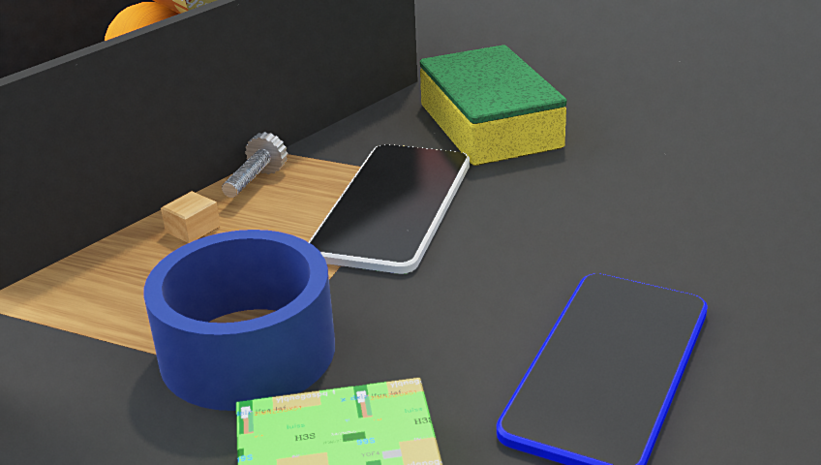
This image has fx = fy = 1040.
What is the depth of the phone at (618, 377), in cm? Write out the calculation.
Real span ≈ 7.2 cm
Endpoints: (541, 346), (672, 399)
Span in the image = √((672 - 541)² + (399 - 346)²) = 141 px
Depth = focal length · real span / span in the image = 1040 · 7.2 / 141 = 53.1 cm
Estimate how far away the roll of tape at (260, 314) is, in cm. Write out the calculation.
Real span ≈ 9.0 cm
Endpoints: (153, 338), (330, 299)
Span in the image = √((330 - 153)² + (338 - 299)²) = 181 px
Depth = focal length · real span / span in the image = 1040 · 9.0 / 181 = 51.7 cm
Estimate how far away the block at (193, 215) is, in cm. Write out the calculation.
Real span ≈ 3.6 cm
Endpoints: (166, 230), (216, 203)
Span in the image = √((216 - 166)² + (230 - 203)²) = 57 px
Depth = focal length · real span / span in the image = 1040 · 3.6 / 57 = 65.7 cm
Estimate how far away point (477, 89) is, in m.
0.740
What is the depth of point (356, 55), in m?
0.784
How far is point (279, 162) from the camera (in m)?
0.716
